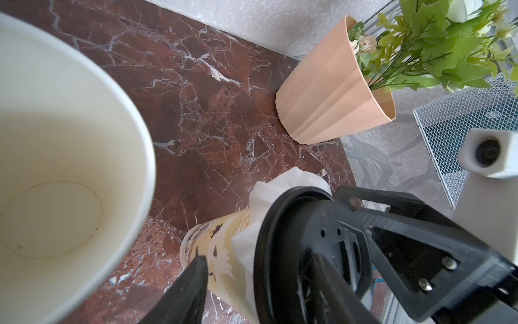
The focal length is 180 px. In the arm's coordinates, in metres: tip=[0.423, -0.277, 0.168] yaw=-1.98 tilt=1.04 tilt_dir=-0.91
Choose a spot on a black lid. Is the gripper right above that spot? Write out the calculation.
Black lid: pixel (308, 224)
Going straight down, the gripper lands at: (257, 264)
Offset right in the image ≈ 0.011 m
Offset up in the image ≈ 0.018 m
Image right, in the arm's axes = (cos(yaw), sin(yaw)) = (cos(-1.98), sin(-1.98)) = (-0.398, -0.917)
Image up, in the arm's axes = (-sin(yaw), cos(yaw)) = (0.917, -0.398)
Move = offset right × image right + offset up × image up = 0.011 × (-0.398, -0.917) + 0.018 × (0.917, -0.398) = (0.012, -0.017) m
Target = tip + move = (0.423, -0.277) + (0.012, -0.017) = (0.435, -0.294) m
Distance to move = √(0.012² + (-0.017)²) = 0.021 m
Lined up (within 0.02 m)? 0.021 ≥ 0.02, so no
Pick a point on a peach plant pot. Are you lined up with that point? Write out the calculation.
Peach plant pot: pixel (328, 106)
Going straight down, the gripper lands at: (257, 264)
Offset right in the image ≈ 0.194 m
Offset up in the image ≈ 0.216 m
Image right, in the arm's axes = (cos(yaw), sin(yaw)) = (cos(-1.98), sin(-1.98)) = (-0.398, -0.917)
Image up, in the arm's axes = (-sin(yaw), cos(yaw)) = (0.917, -0.398)
Move = offset right × image right + offset up × image up = 0.194 × (-0.398, -0.917) + 0.216 × (0.917, -0.398) = (0.121, -0.264) m
Target = tip + move = (0.423, -0.277) + (0.121, -0.264) = (0.544, -0.541) m
Distance to move = √(0.121² + (-0.264)²) = 0.290 m
Lined up (within 0.02 m)? 0.290 ≥ 0.02, so no
